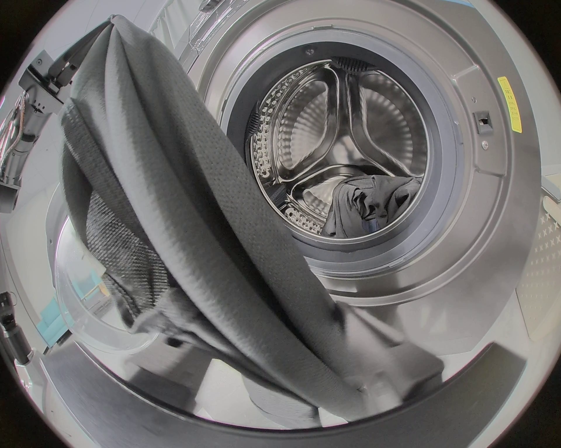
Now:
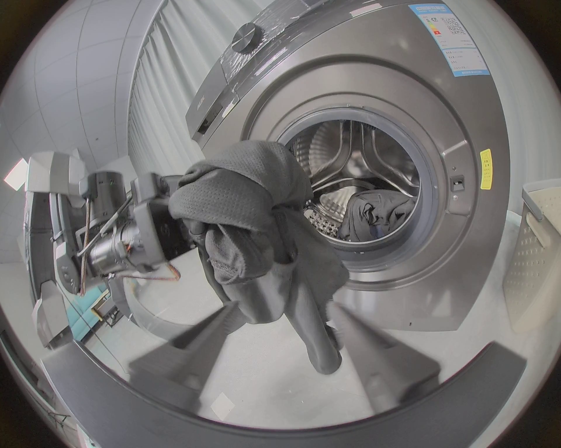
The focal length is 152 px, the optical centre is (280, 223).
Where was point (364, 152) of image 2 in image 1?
[352, 133]
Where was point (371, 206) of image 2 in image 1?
[362, 192]
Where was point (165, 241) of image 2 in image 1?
moved
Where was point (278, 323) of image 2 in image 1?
hidden
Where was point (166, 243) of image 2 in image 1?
moved
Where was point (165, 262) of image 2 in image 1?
moved
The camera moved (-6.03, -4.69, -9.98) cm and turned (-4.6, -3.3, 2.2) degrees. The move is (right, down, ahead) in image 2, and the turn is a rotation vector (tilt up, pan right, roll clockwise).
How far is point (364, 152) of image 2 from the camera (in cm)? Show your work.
Same point in image 1: (352, 133)
Lens distortion: too large to triangulate
Depth ≈ 40.4 cm
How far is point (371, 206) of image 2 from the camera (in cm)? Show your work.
Same point in image 1: (362, 192)
Lens distortion: too large to triangulate
Depth ≈ 37.3 cm
